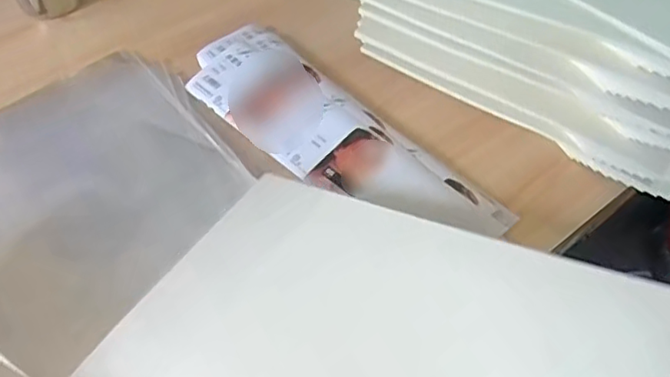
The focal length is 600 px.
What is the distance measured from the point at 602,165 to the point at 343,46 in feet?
1.058

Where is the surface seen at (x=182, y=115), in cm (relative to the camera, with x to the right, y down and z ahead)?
(-17.0, -8.1, 67.3)

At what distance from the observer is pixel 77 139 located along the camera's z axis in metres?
0.639

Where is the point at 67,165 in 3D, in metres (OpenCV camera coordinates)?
(-0.275, -0.024, 0.622)

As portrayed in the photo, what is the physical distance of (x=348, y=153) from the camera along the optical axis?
632 millimetres

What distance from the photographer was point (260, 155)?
2.120 ft

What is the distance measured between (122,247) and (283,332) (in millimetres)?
226

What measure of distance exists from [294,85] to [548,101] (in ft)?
0.900

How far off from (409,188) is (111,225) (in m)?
0.296

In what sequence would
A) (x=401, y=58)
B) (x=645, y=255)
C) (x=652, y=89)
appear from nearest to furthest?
(x=652, y=89) → (x=401, y=58) → (x=645, y=255)

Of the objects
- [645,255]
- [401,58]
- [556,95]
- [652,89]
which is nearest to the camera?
[652,89]

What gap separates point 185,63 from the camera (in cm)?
73.1

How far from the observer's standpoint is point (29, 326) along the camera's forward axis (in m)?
0.510

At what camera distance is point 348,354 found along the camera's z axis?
1.376ft

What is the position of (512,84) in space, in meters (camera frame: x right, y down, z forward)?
(0.175, -0.103, 0.597)

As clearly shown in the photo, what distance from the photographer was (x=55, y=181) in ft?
2.003

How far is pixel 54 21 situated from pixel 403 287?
1.980 feet

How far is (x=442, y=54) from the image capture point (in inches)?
24.70

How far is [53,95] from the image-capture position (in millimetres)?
678

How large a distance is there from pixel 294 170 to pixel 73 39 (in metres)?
0.359

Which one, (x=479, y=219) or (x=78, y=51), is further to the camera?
(x=78, y=51)

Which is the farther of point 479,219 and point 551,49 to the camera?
point 479,219

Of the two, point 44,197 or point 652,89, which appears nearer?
point 652,89
